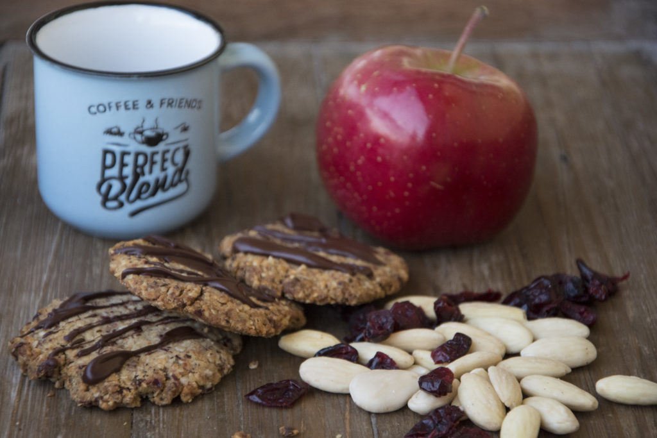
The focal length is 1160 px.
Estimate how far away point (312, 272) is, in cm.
36.9
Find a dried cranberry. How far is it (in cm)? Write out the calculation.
Pixel: (278, 393)
Edge pixels: (246, 398), (309, 387)
Size in the image = sqrt((309 - 246)^2 + (398 - 387)^2) = 64 px
Physical size ≈ 1.9 cm
Distance from the camera = focal length * physical size / size in the image = 1160 * 1.9 / 64 = 34.4 cm
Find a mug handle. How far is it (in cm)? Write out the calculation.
Pixel: (262, 102)
Edge pixels: (244, 151), (256, 47)
Size in the image = sqrt((256 - 244)^2 + (151 - 47)^2) = 105 px
Physical size ≈ 3.9 cm
Distance from the camera = focal length * physical size / size in the image = 1160 * 3.9 / 105 = 43.1 cm
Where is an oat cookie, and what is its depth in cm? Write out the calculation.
Pixel: (121, 350)
Edge pixels: (11, 340), (231, 362)
Size in the image = sqrt((231 - 11)^2 + (362 - 340)^2) = 221 px
Physical size ≈ 6.5 cm
Distance from the camera = focal length * physical size / size in the image = 1160 * 6.5 / 221 = 34.1 cm
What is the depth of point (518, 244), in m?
0.42
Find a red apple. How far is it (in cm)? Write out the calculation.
Pixel: (427, 145)
Edge pixels: (319, 116), (531, 175)
Size in the image = sqrt((531 - 319)^2 + (175 - 116)^2) = 220 px
Physical size ≈ 7.6 cm
Distance from the camera = focal length * physical size / size in the image = 1160 * 7.6 / 220 = 40.1 cm
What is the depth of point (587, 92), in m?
0.52
